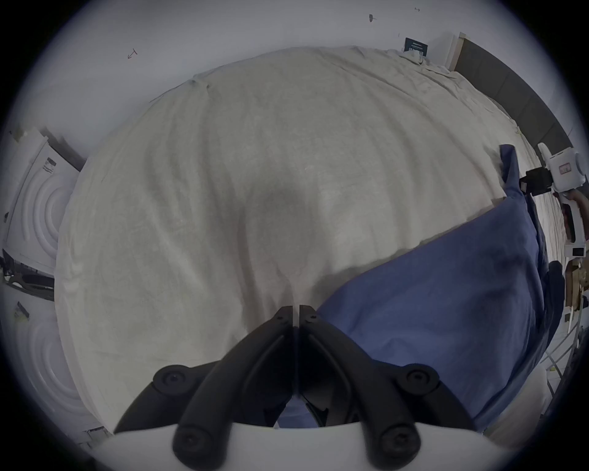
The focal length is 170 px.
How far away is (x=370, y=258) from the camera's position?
0.435 ft

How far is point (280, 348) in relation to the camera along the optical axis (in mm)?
76

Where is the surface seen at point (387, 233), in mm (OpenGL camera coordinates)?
(81, 2, -138)

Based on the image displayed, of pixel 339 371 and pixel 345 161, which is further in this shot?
pixel 345 161

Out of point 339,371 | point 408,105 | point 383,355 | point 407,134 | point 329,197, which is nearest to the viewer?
point 339,371

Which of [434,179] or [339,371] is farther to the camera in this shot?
[434,179]

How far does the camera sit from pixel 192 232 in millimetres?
152

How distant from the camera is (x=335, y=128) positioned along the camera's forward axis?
18.5 cm

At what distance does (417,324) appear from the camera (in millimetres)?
107

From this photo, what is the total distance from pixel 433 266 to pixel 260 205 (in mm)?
165

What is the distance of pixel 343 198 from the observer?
5.96 inches

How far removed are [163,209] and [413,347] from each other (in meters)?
0.284

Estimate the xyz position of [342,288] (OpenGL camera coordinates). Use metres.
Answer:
(0.036, -0.040, -0.125)

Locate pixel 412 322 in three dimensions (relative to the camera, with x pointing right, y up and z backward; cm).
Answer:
(9.4, -6.9, -10.8)

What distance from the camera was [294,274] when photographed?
0.133 metres

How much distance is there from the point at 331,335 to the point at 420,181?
180mm

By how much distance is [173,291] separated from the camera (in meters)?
0.135

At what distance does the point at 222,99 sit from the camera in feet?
0.806

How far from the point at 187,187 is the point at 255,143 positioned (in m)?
0.095

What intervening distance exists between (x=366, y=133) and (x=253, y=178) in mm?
147

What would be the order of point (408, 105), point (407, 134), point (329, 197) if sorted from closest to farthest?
point (329, 197) → point (407, 134) → point (408, 105)

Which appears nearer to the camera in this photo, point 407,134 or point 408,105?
point 407,134

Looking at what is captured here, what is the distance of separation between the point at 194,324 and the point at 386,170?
240 mm
